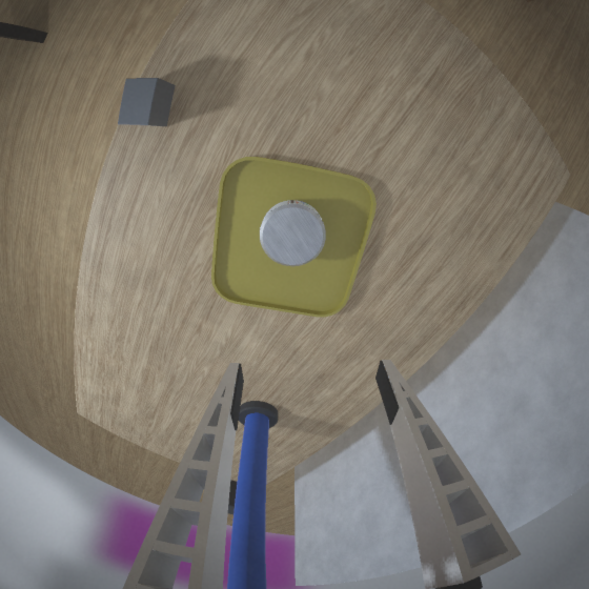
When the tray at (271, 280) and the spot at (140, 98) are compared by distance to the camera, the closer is the spot at (140, 98).
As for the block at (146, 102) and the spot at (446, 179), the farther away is the spot at (446, 179).
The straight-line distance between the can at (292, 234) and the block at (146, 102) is 25.0 centimeters.
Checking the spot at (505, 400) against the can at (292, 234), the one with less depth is the can at (292, 234).
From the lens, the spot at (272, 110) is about 30.1 centimeters away.
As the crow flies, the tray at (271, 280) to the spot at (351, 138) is 23.3 centimeters.
